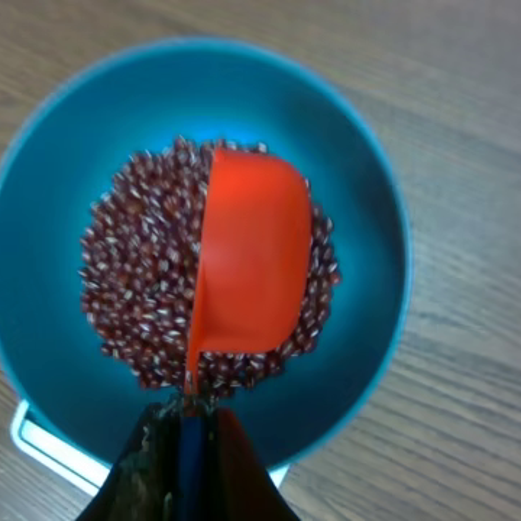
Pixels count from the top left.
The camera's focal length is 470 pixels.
**What length does the red scoop at pixel (249,253) have?**
55 millimetres

**closer to camera: the blue bowl at pixel (34,217) or the red scoop at pixel (249,253)?**
the red scoop

**To pick up the red scoop at pixel (249,253), how wide is it across?**
29 millimetres

